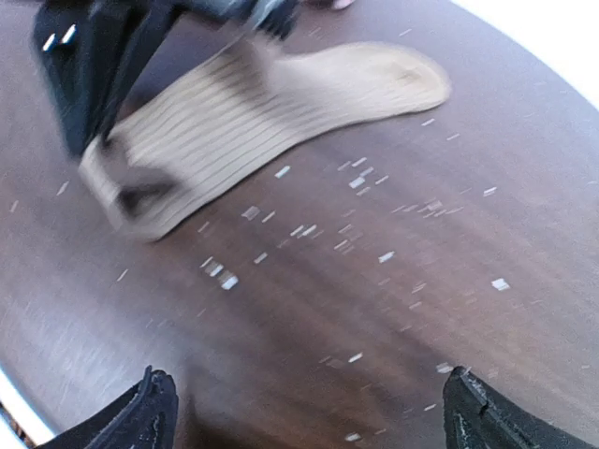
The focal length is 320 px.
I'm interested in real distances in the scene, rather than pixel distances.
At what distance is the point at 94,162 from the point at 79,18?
0.072 meters

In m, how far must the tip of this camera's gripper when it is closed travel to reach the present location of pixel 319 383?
0.032

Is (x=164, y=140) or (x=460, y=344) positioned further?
(x=164, y=140)

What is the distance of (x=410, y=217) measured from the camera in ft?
0.557

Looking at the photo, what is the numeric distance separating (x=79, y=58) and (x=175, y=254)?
0.101 metres

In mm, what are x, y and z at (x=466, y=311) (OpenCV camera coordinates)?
(86, 47, 148)

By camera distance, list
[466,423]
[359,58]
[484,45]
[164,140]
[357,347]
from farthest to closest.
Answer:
1. [484,45]
2. [359,58]
3. [164,140]
4. [357,347]
5. [466,423]

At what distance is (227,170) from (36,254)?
112mm

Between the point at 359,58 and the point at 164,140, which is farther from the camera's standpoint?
the point at 359,58

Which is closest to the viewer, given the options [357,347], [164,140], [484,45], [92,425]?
[92,425]

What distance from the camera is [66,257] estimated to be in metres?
0.123

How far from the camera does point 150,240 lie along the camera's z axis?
0.136 metres

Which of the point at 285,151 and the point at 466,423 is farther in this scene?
the point at 285,151

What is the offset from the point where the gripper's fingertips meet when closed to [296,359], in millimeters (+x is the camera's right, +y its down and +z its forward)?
(-5, 3, 32)

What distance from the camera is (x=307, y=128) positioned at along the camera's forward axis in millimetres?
185

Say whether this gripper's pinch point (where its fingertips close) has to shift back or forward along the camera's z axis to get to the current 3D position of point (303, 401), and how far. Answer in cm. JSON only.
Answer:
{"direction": "forward", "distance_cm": 2.4}

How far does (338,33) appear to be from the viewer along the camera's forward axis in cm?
25.9

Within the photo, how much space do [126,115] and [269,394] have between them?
0.174 m

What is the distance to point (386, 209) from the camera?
0.169 m

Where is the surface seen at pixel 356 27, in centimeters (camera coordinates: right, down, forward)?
(5.2, -19.4, 27.3)

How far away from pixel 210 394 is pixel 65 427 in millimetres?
69

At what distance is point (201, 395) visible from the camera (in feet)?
0.360

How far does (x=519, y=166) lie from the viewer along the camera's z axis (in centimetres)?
22.1

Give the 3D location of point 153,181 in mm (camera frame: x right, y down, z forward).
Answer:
(-77, -21, 148)

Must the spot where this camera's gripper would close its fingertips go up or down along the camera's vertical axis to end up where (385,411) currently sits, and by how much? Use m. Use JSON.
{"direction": "down", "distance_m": 0.028}

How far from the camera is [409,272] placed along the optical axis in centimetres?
15.3

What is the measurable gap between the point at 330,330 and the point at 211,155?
107 mm
